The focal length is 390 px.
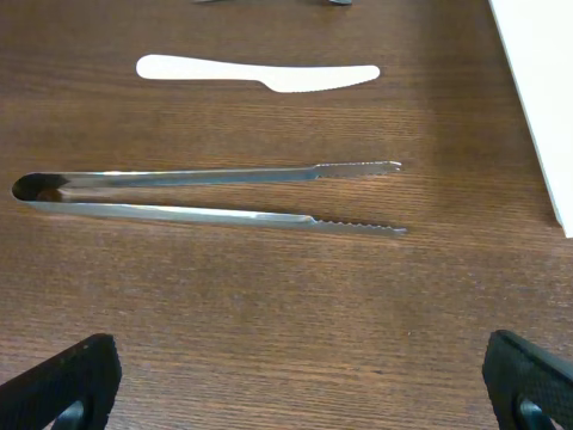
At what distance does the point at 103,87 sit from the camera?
29.0 centimetres

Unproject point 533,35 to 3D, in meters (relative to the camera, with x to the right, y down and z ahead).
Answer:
(0.129, -0.094, 0.195)

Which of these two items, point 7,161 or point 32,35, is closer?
point 7,161

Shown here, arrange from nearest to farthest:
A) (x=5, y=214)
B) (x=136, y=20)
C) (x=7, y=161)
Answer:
(x=5, y=214), (x=7, y=161), (x=136, y=20)

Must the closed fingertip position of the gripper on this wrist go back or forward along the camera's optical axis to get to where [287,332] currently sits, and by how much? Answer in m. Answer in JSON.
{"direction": "forward", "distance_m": 0.096}

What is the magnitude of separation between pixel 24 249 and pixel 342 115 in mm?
209

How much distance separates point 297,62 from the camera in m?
0.27

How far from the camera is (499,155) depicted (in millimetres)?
218

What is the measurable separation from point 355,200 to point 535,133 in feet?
0.31

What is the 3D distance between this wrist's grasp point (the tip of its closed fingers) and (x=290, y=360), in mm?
97

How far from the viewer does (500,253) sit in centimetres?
19.3

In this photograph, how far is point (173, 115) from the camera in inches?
10.55

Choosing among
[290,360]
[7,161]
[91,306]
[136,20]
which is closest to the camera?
[290,360]

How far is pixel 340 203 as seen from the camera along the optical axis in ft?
0.72

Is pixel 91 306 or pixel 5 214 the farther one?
pixel 5 214

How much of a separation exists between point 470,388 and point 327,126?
164mm

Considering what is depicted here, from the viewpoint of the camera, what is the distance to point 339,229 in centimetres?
21.2

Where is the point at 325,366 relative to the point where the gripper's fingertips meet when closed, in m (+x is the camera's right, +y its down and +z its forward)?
(0.015, 0.037, 0.087)

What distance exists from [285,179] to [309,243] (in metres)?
0.04

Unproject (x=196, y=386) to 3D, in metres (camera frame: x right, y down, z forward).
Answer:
(-0.043, 0.082, 0.186)

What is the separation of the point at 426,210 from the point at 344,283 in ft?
0.20

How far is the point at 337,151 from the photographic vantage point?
0.771ft

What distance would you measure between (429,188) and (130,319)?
0.18m

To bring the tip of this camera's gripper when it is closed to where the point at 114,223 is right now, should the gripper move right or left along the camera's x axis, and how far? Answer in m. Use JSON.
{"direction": "left", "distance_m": 0.106}

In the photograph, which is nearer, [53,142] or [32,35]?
[53,142]

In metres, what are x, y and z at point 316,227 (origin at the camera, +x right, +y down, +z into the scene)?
(0.017, 0.007, 0.214)

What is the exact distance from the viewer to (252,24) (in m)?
0.30
